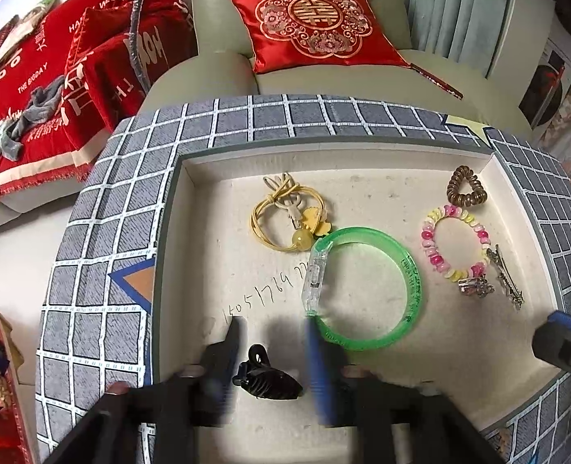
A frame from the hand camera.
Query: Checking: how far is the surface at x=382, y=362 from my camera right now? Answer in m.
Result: I'd estimate 0.126 meters.
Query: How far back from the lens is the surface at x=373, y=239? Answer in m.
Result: Maybe 0.162 meters.
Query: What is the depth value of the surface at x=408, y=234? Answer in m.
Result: Around 0.169 meters.
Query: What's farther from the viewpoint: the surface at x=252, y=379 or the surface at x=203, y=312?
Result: The surface at x=203, y=312 is deeper.
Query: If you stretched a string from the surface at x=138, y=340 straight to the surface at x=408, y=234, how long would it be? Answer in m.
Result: Roughly 0.204 meters.
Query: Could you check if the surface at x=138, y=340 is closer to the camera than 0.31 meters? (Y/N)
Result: Y
